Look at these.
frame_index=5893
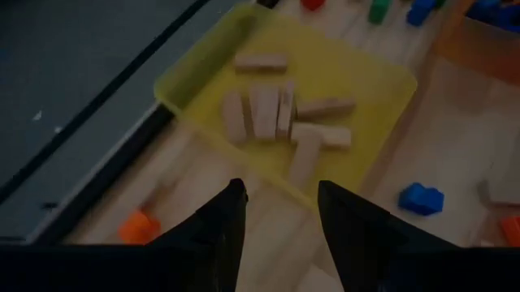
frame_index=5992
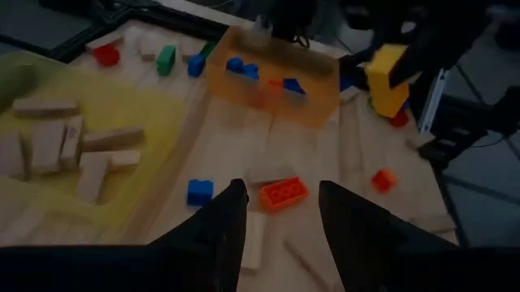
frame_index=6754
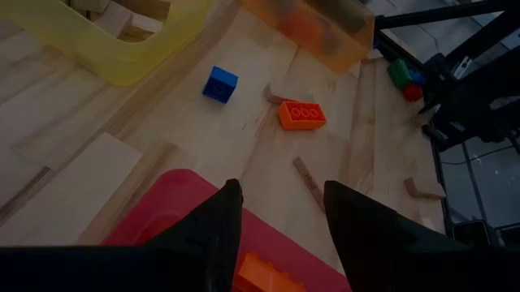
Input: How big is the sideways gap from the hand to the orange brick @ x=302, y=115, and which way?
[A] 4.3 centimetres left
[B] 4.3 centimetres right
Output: B
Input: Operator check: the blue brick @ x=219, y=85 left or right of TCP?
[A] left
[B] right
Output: A
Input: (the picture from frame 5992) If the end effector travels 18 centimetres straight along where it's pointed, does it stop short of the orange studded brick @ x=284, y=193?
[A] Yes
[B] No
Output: A
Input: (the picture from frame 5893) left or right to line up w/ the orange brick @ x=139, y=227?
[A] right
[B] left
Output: B
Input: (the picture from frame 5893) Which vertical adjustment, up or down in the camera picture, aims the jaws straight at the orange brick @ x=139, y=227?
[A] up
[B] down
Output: B
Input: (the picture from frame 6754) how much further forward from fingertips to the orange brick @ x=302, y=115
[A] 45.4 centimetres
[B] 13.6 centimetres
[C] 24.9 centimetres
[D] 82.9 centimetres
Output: C
